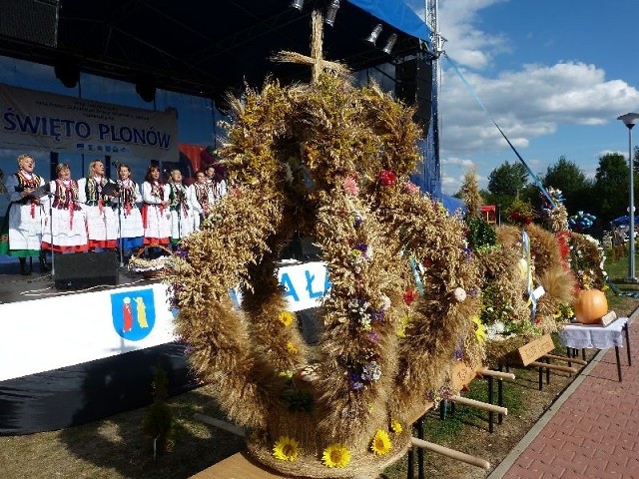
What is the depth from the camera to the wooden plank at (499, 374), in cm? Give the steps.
Opposite edges: (479, 370), (515, 378)
True size parallel to the image plane ≈ 34.8 cm
Size in pixels = sqrt((515 - 479)^2 + (378 - 370)^2) = 37 px
Focal length ≈ 500 px
Depth = focal length * true size / size in pixels = 500 * 34.8 / 37 = 470.3 cm
